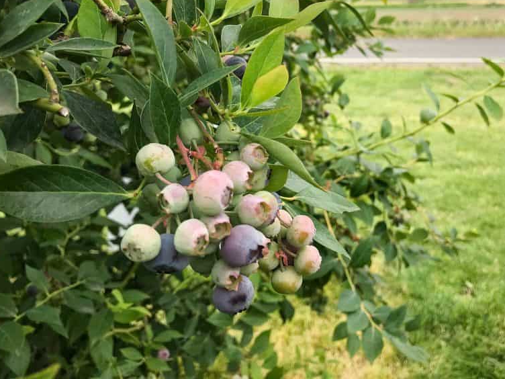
Hey, how wide's the unripe green blueberry at (211, 193)?
1.4 cm.
how wide would u say the purple blueberry at (244, 246) is
1.5 cm.
Before I do anything, I need to know how wide the cluster of blueberries at (223, 224) is.
Options: 6.4 cm | 14.0 cm
6.4 cm
What distance is the unripe green blueberry at (211, 193) from the camera at?
Options: 114.0 cm | 56.9 cm | 28.4 cm | 14.2 cm
28.4 cm
